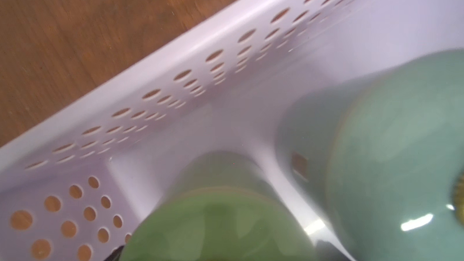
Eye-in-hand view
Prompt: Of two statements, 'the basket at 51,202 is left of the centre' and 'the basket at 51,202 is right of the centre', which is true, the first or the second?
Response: the first

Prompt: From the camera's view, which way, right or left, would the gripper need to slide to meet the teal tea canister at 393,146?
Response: right

